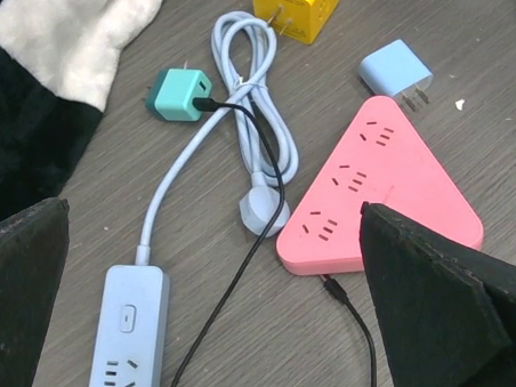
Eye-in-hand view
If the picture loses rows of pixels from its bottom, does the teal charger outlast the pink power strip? yes
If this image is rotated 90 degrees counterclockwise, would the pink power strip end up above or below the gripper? above
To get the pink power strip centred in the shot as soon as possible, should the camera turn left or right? right
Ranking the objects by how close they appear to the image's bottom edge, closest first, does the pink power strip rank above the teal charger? yes
